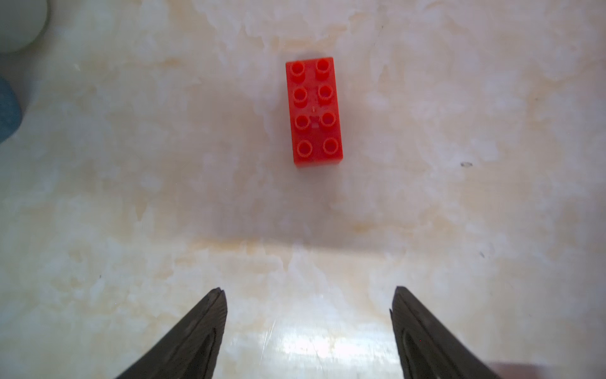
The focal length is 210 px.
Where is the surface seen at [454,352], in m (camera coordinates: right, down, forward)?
(0.044, 0.047, 0.062)

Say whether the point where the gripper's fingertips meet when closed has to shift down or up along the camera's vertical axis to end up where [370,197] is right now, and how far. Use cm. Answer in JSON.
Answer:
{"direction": "up", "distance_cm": 4.0}

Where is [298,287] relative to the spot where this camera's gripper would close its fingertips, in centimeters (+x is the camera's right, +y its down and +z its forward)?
(-0.5, 1.9, 5.3)

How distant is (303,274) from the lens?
0.15 metres

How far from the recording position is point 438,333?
0.228 ft

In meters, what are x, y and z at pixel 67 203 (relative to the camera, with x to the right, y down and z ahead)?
(-0.175, 0.015, 0.156)

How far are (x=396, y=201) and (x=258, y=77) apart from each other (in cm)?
13.1

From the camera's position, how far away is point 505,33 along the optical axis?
6.09 inches

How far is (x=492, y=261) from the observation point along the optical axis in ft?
0.48

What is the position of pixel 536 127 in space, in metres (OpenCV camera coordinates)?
(0.164, -0.036, 0.150)

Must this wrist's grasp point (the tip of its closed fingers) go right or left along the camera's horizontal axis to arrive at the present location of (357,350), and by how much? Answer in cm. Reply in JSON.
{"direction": "right", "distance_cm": 3.6}

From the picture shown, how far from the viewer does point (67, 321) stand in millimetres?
152

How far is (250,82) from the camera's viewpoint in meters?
0.16

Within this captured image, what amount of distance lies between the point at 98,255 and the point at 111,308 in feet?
0.12

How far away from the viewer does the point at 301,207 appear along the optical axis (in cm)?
15.2

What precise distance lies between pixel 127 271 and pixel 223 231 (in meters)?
0.07

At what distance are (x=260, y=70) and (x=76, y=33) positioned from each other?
0.15 metres

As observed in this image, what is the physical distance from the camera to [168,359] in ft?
0.20

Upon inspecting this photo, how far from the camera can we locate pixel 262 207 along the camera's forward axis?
6.01 inches

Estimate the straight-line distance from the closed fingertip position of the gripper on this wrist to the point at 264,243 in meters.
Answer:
0.06

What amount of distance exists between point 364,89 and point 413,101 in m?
0.04
